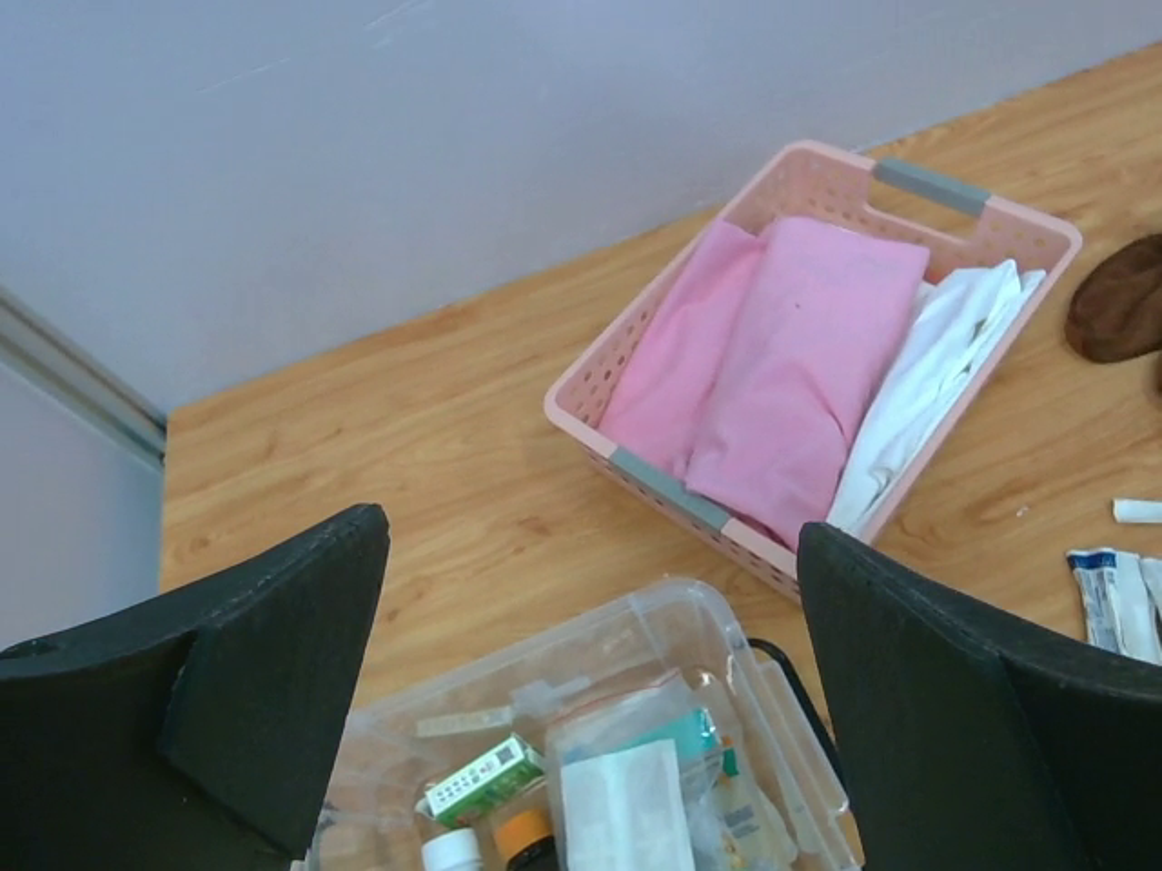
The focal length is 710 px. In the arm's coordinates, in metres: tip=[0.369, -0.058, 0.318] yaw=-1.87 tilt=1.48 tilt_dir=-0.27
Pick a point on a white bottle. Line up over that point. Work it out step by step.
White bottle: pixel (454, 844)
Spot straight below the gripper: (698, 759)
Gap right in the image ≈ -0.129 m
Gap up in the image ≈ -0.037 m
Image right, in the arm's axes = (cos(yaw), sin(yaw)) = (cos(-1.87), sin(-1.87)) = (-0.295, -0.956)
Image up, in the arm's axes = (-sin(yaw), cos(yaw)) = (0.956, -0.295)
Move = gap right × image right + gap up × image up = -0.129 × (-0.295, -0.956) + (-0.037) × (0.956, -0.295) = (0.003, 0.134) m
New position = tip + move = (0.369, -0.058) + (0.003, 0.134) = (0.372, 0.076) m
Distance to move = √(0.003² + 0.134²) = 0.134 m
Lined up before moving (within 0.02 m)? 0.134 ≥ 0.02, so no
